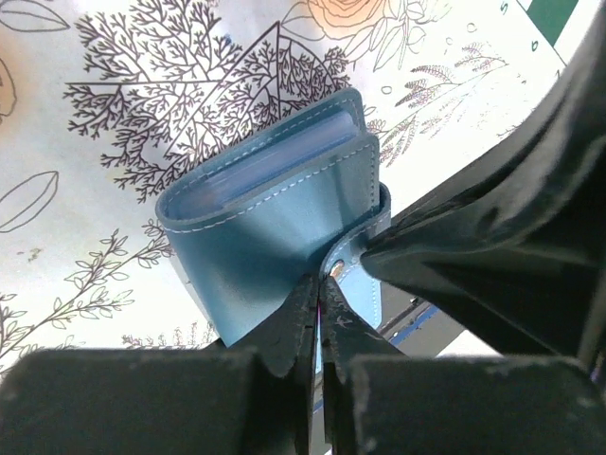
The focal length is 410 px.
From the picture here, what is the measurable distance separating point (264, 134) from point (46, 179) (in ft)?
0.19

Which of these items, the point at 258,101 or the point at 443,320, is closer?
the point at 258,101

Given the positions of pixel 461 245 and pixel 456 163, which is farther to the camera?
pixel 456 163

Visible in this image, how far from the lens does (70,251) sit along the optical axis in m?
0.12

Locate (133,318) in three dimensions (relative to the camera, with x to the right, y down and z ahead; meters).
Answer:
(-0.056, 0.030, 0.137)

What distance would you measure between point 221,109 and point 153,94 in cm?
1.9

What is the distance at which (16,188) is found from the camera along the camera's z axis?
10.0cm

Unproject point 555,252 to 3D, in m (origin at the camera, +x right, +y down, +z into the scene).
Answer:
(0.047, 0.005, 0.073)

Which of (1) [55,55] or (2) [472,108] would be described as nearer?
(1) [55,55]

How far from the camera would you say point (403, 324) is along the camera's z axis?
246mm

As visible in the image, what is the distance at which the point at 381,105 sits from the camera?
15.3 centimetres

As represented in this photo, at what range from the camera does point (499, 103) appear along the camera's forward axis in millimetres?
196

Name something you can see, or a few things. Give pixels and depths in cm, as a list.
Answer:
- card holder [275,213]: 11.8 cm

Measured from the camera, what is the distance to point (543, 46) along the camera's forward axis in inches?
7.52

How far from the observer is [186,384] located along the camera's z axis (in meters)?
0.03

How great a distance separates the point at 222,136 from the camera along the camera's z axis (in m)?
0.12

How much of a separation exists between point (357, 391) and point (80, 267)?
0.359 ft

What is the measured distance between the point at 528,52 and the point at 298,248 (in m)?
0.15
